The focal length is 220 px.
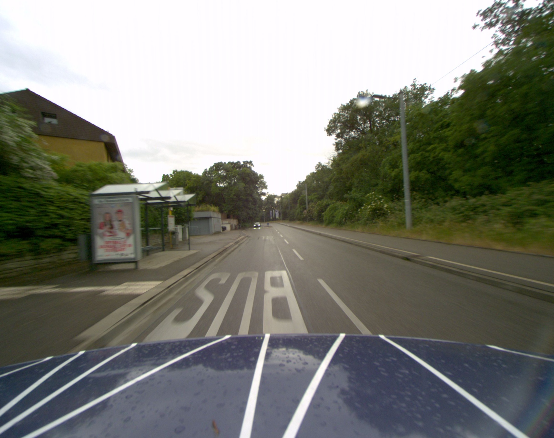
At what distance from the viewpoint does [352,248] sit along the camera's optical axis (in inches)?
469

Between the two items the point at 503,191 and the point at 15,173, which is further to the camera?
the point at 503,191

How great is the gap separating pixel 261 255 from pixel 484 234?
9.04 metres

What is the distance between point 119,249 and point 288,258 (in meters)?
6.24

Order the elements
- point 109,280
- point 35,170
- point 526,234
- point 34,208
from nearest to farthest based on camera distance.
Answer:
point 109,280
point 34,208
point 35,170
point 526,234

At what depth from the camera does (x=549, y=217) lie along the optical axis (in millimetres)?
8271

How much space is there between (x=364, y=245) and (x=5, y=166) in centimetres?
1445

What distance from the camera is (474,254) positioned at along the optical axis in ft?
26.7

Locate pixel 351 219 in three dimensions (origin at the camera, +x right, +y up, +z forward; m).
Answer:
(7.72, -0.07, 23.53)

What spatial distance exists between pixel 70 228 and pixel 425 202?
67.3 feet

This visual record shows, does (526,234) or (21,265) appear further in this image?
(526,234)

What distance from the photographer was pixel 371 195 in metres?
22.7

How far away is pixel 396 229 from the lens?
1499 cm

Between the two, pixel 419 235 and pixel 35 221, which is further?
pixel 419 235

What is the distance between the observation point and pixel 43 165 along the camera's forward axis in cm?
706

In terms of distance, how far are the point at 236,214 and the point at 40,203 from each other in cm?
4984

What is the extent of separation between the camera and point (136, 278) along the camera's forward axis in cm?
601

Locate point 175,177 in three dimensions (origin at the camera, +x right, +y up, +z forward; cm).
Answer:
(-2888, 1182, 6208)

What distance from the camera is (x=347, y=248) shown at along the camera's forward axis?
11968mm

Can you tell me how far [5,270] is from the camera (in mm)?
5847

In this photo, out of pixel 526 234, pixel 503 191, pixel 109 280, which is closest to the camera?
pixel 109 280

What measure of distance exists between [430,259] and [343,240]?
7213mm

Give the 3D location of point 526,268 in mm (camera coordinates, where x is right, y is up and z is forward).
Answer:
(6456, -1285, 6037)
